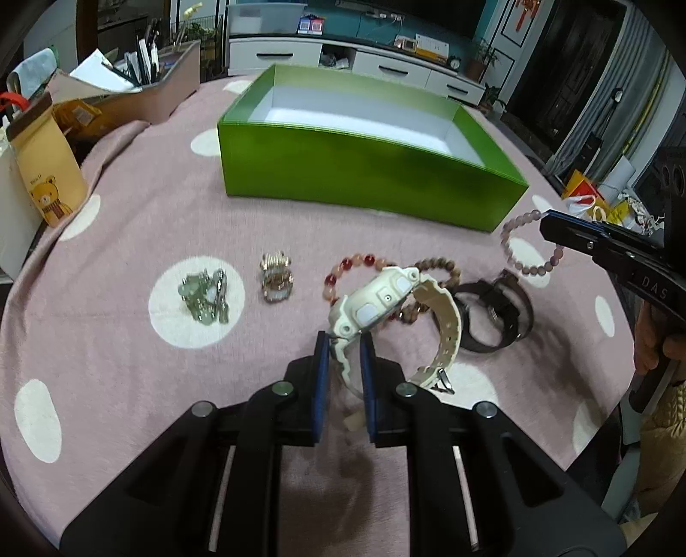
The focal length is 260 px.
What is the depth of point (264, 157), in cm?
18.1
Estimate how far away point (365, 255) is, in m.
0.20
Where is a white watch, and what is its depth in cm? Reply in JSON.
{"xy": [382, 300], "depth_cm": 10.4}
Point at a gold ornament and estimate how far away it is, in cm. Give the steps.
Position in the image: (277, 283)
Edge pixels: (275, 253), (278, 302)
Size in the image = √((278 − 275)² + (302 − 253)²) = 49 px
Actual size ≈ 3.3 cm
Depth = focal length × actual size / size in the image = 260 × 3.3 / 49 = 17.5 cm
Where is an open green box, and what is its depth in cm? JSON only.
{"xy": [365, 172], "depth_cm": 19.6}
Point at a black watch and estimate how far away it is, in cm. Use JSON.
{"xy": [493, 317], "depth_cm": 19.6}
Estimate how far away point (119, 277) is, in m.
0.15
